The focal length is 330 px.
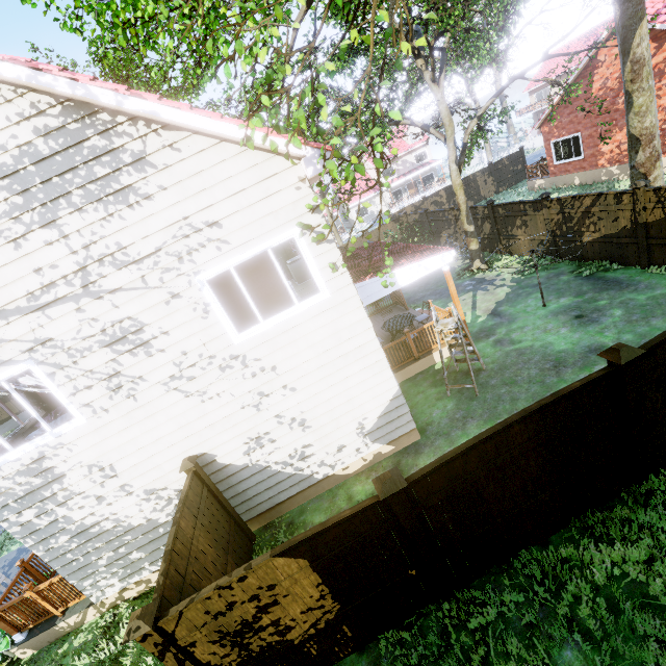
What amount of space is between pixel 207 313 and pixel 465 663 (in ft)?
20.6

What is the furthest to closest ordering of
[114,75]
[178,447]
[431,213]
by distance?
[431,213], [114,75], [178,447]

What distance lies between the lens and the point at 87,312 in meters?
5.55

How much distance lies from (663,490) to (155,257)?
864cm

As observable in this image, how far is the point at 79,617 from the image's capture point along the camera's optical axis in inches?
286

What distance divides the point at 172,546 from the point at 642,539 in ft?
21.6

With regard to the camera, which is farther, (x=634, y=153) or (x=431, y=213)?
(x=431, y=213)

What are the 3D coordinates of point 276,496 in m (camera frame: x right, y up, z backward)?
(-1.27, -3.66, -7.44)

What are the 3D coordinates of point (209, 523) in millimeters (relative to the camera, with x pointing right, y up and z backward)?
(-2255, -3492, -6090)

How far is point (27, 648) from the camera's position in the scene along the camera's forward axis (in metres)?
7.21

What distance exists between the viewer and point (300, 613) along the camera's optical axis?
14.3 ft

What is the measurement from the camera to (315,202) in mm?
5684

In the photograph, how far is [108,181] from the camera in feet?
16.7

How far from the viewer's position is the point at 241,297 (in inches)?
353

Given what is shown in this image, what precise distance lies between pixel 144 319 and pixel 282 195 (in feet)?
10.6

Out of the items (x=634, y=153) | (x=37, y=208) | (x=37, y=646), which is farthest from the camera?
(x=634, y=153)

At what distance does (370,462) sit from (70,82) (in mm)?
8413

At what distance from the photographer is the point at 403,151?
1702 inches

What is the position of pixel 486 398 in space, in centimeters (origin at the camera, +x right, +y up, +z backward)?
(372, -158, -808)

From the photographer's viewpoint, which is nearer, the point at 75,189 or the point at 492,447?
the point at 492,447

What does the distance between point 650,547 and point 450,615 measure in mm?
2809

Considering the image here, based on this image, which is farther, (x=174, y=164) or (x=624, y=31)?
(x=624, y=31)

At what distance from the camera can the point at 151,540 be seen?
709 cm
